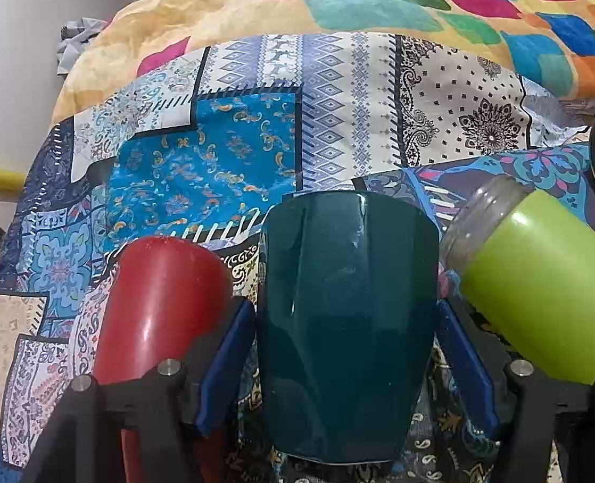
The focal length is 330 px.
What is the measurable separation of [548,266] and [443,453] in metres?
0.090

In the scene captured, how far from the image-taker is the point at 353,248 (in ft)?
0.323

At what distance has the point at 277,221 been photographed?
115 mm

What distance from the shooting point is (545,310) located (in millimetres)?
90

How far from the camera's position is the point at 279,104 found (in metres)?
0.318

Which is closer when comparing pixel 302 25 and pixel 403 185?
pixel 403 185

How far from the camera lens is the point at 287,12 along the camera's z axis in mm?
352

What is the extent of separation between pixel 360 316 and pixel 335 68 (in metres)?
0.305

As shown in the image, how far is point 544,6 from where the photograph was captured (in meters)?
0.405

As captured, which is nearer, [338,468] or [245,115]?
[338,468]

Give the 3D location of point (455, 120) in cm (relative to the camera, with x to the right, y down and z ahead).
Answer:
(19.1, -14.9, 34.8)

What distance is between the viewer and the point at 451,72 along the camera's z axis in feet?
1.067

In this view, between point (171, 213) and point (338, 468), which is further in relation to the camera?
point (171, 213)

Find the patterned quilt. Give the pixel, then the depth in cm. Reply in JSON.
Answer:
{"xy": [251, 131], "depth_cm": 32.2}

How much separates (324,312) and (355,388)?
2.6cm

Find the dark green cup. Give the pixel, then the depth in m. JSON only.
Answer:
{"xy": [347, 328], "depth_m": 0.092}

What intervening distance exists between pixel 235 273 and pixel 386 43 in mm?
308

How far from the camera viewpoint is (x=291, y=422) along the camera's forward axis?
0.097 meters

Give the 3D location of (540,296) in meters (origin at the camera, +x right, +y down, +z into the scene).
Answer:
(0.085, 0.021, 0.091)
